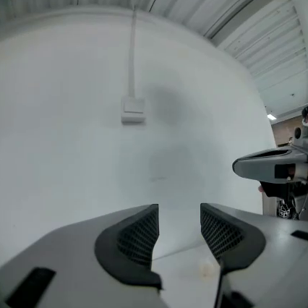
- Estimate the camera's range to the wall box at [132, 108]. Roughly is fine. Tell me briefly.
- I'd say 36 centimetres.
- does the spot at pixel [274, 201] sit closer to the lens than the spot at pixel [88, 171] does
(Y/N)
- N
- need distance the spot at pixel [144, 138] to the wall box at [132, 108]
Roughly is fine. Tell me briefly.
- Straight line: 11 centimetres.
- Can you tell how far the spot at pixel [181, 228] is from the camera? Roughly is fine. Tell me briefly.
- Roughly 39 centimetres.
- What distance is the spot at pixel [144, 138] from the camera at? Roughly is fine. Tell me briefly.
- Maybe 41 centimetres.
- Estimate depth: the spot at pixel [120, 157]. Roughly is fine. Tell me briefly.
- 37 centimetres.
